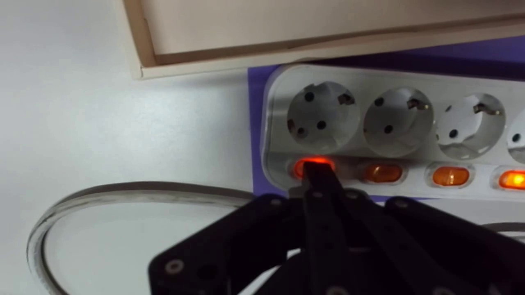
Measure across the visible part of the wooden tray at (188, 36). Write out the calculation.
Real span ≈ 20.1 cm
Edges: (124, 39), (485, 39)
Span in the image = 485 - 124 = 361 px
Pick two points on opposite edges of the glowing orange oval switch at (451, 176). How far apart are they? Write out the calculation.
Real span ≈ 2.2 cm
Edges: (432, 176), (469, 176)
Span in the image = 469 - 432 = 37 px
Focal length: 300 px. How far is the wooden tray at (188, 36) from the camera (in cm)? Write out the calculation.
Depth = focal length × real span / span in the image = 300 × 20.1 / 361 = 16.7 cm
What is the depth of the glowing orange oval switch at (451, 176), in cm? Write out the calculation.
Depth = focal length × real span / span in the image = 300 × 2.2 / 37 = 17.8 cm
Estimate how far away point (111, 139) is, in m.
0.197
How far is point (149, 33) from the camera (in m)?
0.177
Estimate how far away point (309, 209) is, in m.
0.114
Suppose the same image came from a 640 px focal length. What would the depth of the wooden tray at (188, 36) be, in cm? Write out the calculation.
Depth = focal length × real span / span in the image = 640 × 20.1 / 361 = 35.6 cm
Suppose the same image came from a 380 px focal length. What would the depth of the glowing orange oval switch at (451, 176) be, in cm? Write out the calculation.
Depth = focal length × real span / span in the image = 380 × 2.2 / 37 = 22.6 cm
